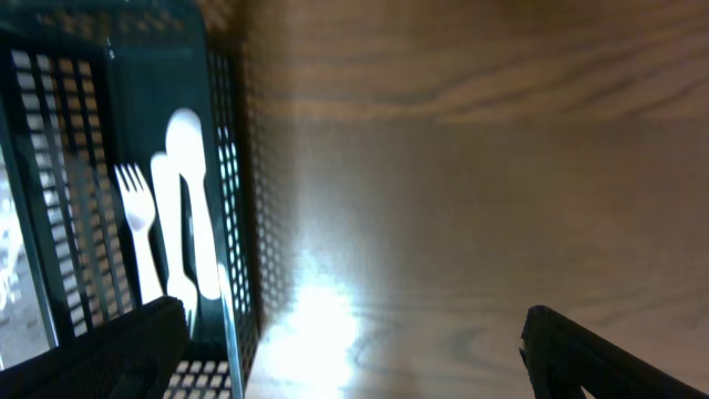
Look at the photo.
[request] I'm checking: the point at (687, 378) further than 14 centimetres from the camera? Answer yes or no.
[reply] yes
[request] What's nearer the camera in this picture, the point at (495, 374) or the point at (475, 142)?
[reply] point at (475, 142)
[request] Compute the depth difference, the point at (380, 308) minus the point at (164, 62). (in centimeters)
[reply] 4.5
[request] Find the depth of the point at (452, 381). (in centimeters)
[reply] 33.3
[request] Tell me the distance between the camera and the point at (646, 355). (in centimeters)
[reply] 31.8
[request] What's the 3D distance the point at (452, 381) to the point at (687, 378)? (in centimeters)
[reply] 20.8
